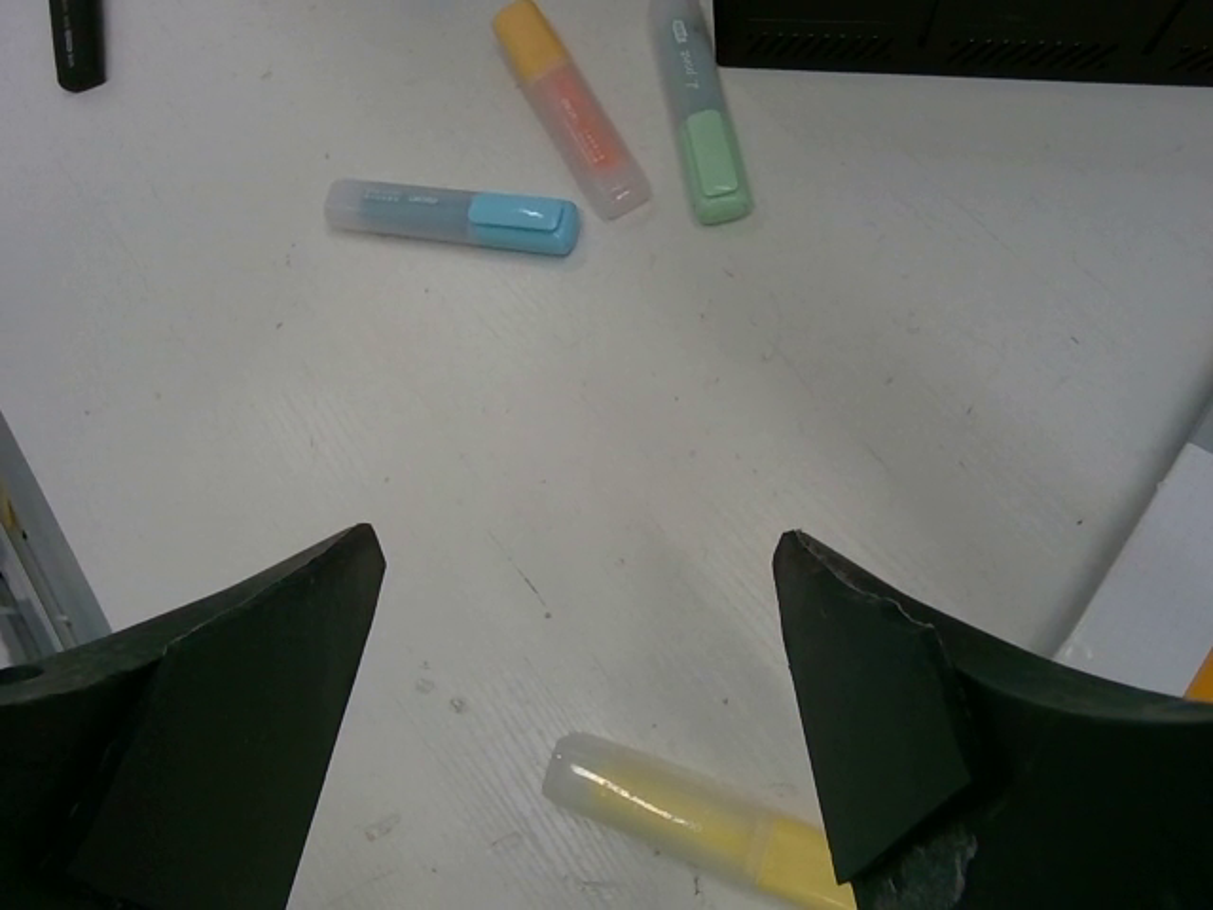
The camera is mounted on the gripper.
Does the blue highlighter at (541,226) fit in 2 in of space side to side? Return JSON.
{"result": true}

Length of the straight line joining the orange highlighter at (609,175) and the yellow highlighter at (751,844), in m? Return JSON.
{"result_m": 0.262}

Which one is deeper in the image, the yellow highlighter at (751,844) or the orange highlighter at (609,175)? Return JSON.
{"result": "orange highlighter"}

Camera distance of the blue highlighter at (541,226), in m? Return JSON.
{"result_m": 0.310}

